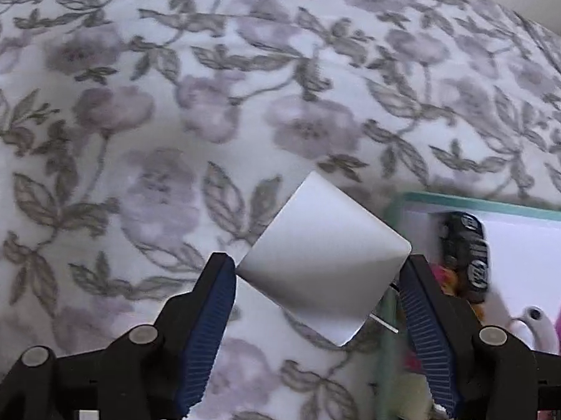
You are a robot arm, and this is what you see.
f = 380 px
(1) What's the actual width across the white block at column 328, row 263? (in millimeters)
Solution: 41 mm
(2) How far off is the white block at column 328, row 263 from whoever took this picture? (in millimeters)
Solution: 112 mm
